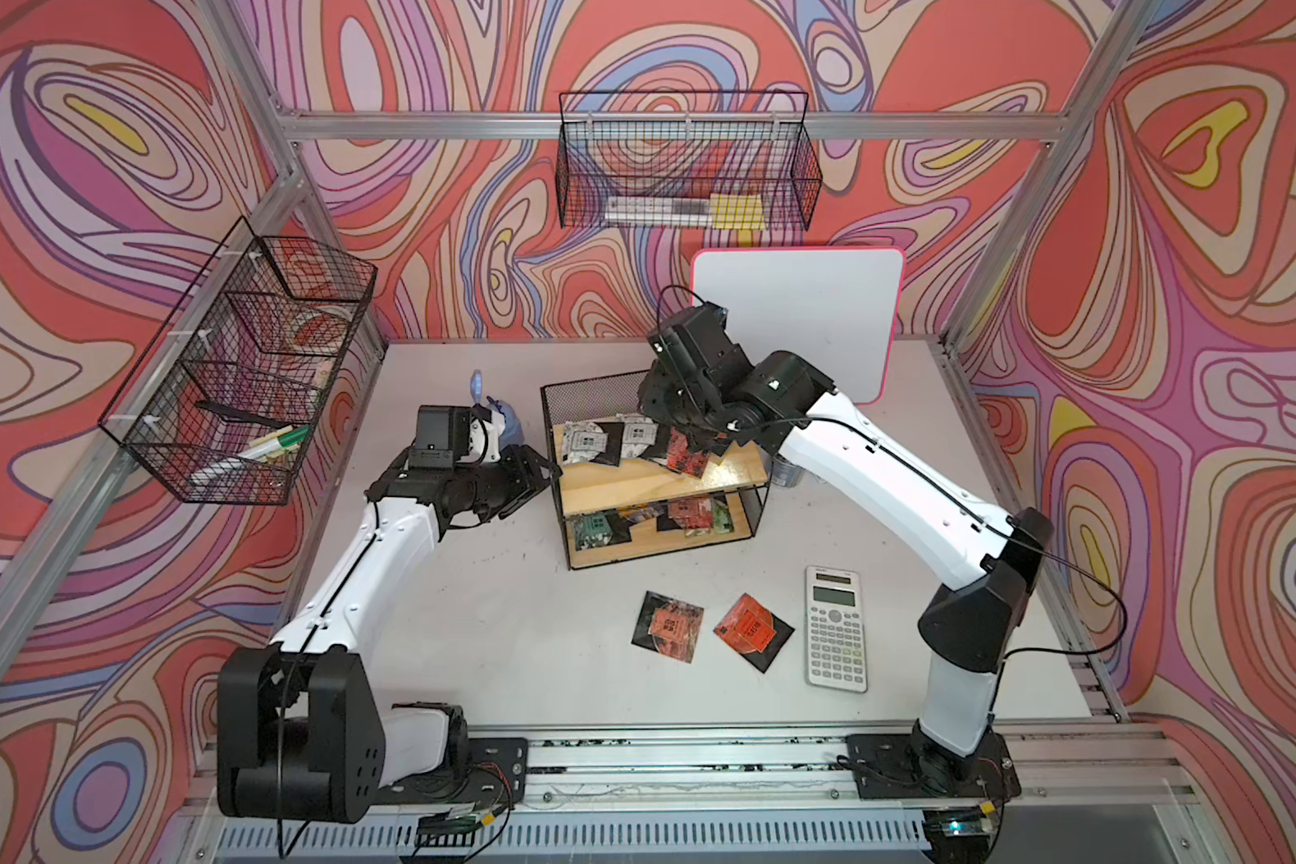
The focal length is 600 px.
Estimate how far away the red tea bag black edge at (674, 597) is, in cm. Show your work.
Actual span ≈ 8.7 cm
Edges: (645, 589), (703, 605)
Span in pixels = √((703 − 645)² + (605 − 589)²) = 60 px
Depth = focal length × actual span / span in pixels = 600 × 8.7 / 60 = 87.0 cm
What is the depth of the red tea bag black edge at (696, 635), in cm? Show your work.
Actual span ≈ 8.3 cm
Edges: (690, 665), (703, 605)
Span in pixels = √((703 − 690)² + (665 − 605)²) = 61 px
Depth = focal length × actual span / span in pixels = 600 × 8.3 / 61 = 81.6 cm
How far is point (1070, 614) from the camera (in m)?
0.92
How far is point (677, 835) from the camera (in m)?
0.71
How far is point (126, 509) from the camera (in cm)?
66.6
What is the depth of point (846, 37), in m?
0.85
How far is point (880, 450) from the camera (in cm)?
49.1
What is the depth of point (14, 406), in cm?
53.9
